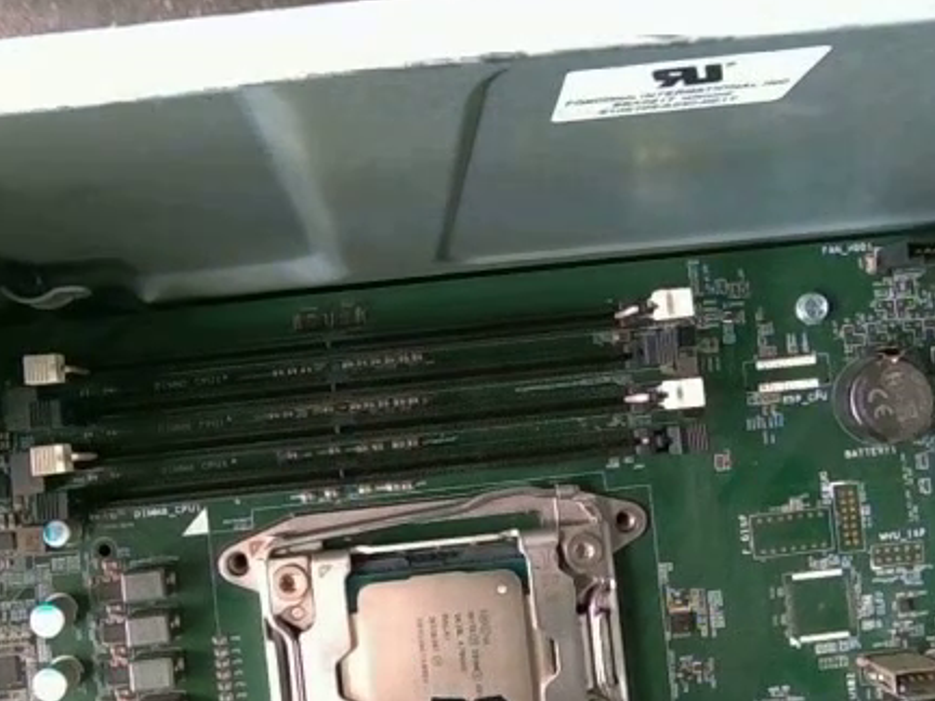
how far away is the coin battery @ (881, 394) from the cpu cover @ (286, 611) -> About 6.0 inches, straight-line.
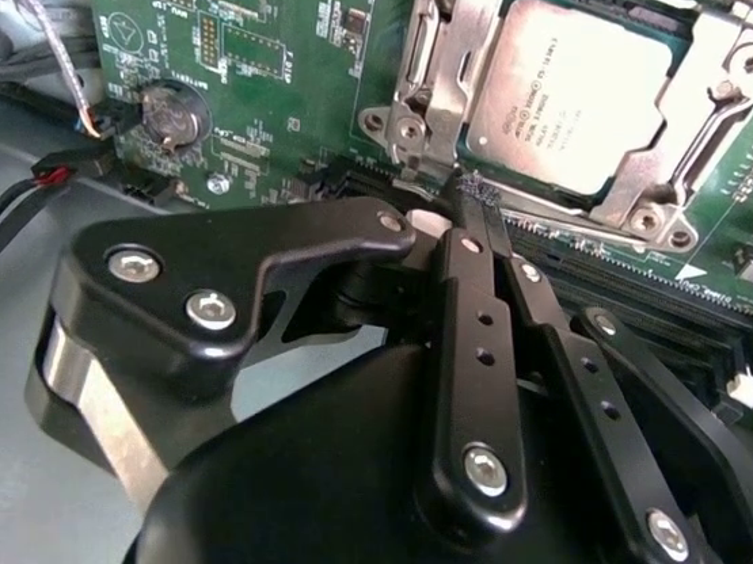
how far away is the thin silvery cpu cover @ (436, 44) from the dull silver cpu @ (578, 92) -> About 1.5 inches, straight-line.
